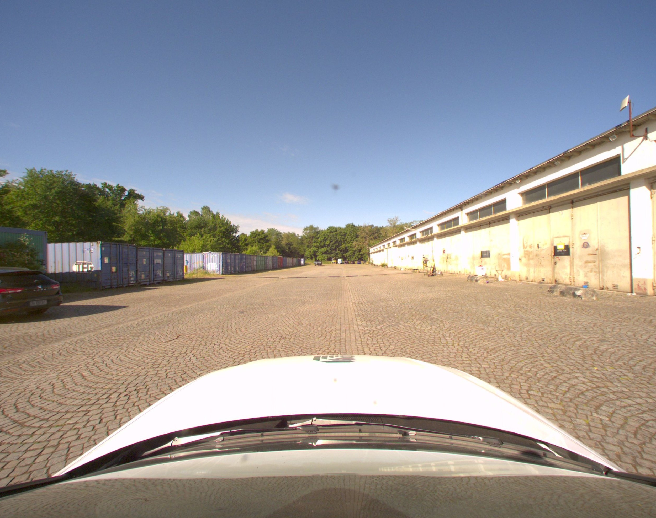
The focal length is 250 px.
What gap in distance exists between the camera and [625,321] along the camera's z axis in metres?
5.27

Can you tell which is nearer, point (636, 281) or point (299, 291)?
point (636, 281)

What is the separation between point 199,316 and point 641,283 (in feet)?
45.8

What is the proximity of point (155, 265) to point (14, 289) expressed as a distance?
40.6 ft

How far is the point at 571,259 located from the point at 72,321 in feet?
59.4

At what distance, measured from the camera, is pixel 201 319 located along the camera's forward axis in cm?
689

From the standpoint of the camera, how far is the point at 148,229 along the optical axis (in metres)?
47.2

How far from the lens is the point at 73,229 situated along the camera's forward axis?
3570cm

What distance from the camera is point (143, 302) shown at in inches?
419

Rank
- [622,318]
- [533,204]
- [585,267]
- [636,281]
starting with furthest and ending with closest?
[533,204] → [585,267] → [636,281] → [622,318]

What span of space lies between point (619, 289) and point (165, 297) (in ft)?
59.7

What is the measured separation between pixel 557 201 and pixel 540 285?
3849mm

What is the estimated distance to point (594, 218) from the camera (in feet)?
32.1

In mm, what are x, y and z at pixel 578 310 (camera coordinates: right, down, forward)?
(6403, 1299, 6429)

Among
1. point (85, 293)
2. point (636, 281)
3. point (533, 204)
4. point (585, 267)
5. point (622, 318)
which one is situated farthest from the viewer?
point (85, 293)

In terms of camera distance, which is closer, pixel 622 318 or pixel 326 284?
pixel 622 318

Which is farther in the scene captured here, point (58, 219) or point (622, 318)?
point (58, 219)

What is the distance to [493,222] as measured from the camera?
1641 cm

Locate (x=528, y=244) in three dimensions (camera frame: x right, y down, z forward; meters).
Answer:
(10.56, -0.76, 13.29)

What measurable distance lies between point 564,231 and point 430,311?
29.3ft

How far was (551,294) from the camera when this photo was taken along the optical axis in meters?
8.87

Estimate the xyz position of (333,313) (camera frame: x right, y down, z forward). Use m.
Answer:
(0.18, 1.61, 7.62)

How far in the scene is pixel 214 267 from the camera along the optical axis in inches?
1135
